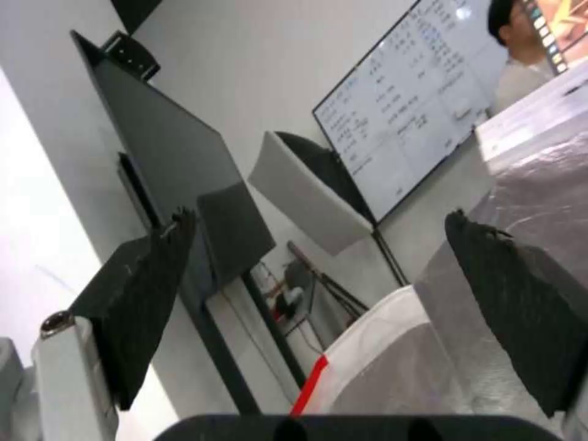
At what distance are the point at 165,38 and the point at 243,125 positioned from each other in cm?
112.1

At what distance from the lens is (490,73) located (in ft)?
8.688

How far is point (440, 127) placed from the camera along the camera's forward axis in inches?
107.16

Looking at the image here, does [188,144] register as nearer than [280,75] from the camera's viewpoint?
Yes

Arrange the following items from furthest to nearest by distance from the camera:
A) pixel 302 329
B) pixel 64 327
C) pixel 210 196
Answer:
pixel 302 329 > pixel 210 196 > pixel 64 327

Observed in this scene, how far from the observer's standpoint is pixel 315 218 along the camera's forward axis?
5.968 feet

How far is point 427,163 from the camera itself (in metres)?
2.744

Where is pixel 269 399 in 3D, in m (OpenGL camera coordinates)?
(-0.106, -0.542, -1.200)

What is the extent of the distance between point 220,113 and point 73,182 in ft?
7.660

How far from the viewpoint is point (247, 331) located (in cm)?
128.2

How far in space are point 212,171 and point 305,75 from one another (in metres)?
1.972

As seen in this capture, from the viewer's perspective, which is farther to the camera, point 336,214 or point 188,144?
point 336,214

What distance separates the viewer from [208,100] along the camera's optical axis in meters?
3.059

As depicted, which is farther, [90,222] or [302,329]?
[302,329]

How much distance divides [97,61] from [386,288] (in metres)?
2.477

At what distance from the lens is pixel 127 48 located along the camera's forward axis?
3.735 feet

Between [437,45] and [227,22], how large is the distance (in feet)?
6.620

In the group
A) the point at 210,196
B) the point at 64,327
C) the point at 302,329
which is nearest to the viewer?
the point at 64,327

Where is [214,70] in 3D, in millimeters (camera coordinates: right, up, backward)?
(-839, 1147, -3044)

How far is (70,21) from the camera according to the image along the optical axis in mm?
1185

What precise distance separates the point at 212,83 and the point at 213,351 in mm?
2665

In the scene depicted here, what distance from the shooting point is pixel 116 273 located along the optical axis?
0.267 feet

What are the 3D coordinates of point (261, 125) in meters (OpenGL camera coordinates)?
(-0.341, 0.711, -2.976)
